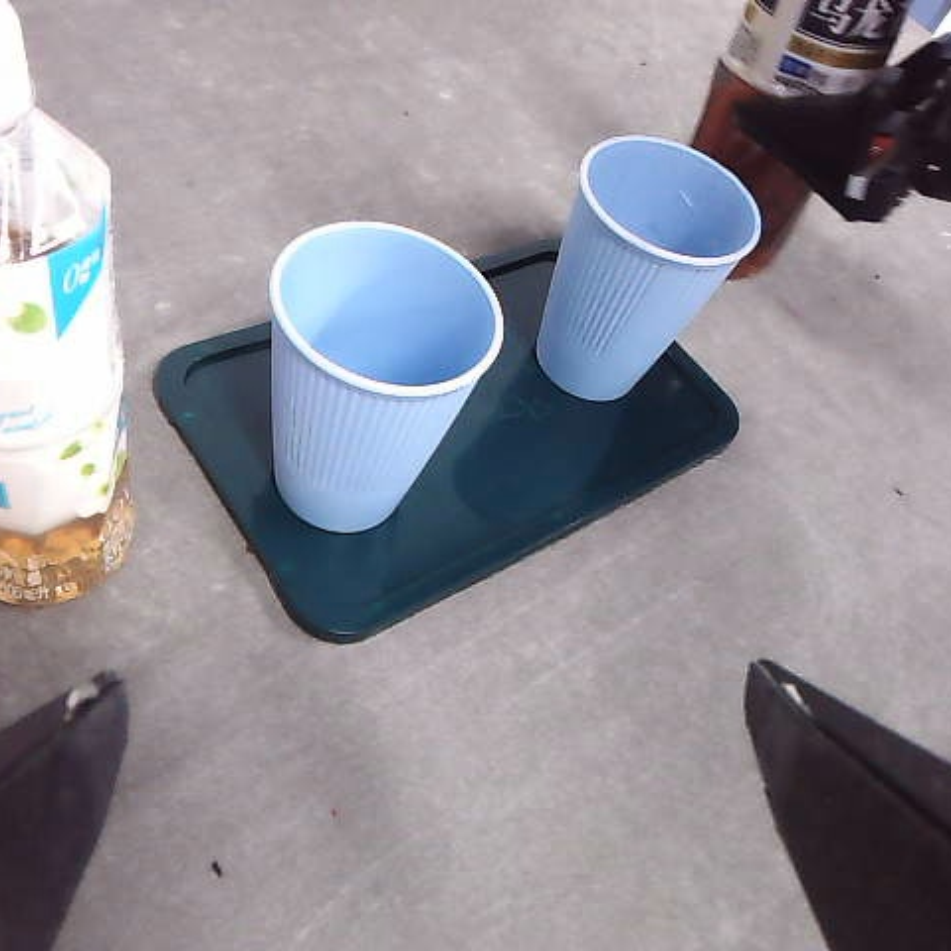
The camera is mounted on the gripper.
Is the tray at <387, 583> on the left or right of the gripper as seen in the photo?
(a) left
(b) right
a
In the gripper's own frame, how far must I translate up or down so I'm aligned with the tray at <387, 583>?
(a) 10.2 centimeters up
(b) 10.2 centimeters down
b
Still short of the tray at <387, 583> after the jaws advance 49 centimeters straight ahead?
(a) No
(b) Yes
a
